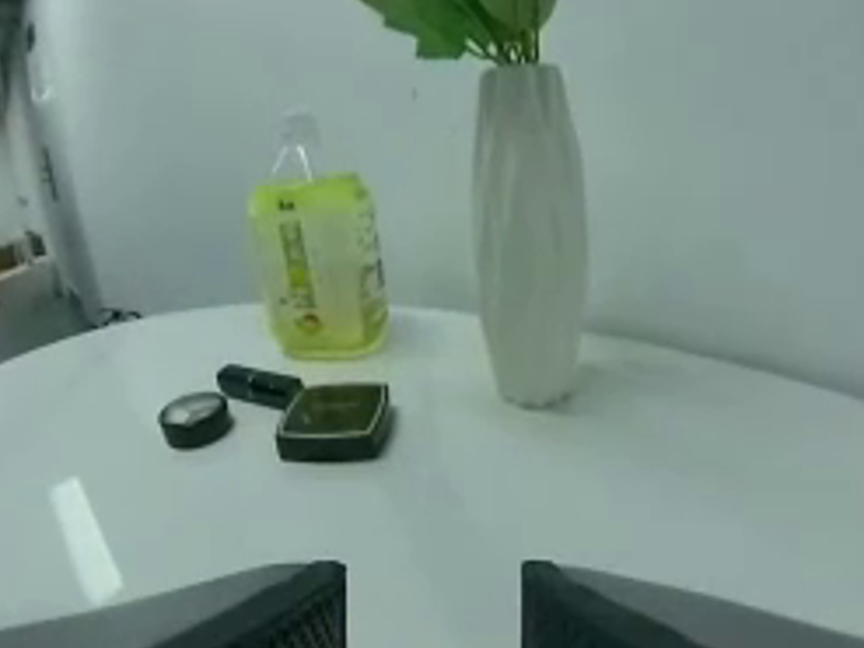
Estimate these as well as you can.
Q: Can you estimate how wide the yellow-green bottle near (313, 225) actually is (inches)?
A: roughly 4.1in
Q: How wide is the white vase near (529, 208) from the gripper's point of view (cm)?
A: roughly 6.4cm
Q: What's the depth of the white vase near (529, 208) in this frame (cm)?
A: roughly 29.2cm
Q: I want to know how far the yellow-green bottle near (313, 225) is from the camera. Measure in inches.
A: roughly 16.0in
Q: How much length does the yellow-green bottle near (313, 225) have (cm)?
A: roughly 20.3cm
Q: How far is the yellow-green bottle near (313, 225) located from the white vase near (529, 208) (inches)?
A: roughly 7.3in
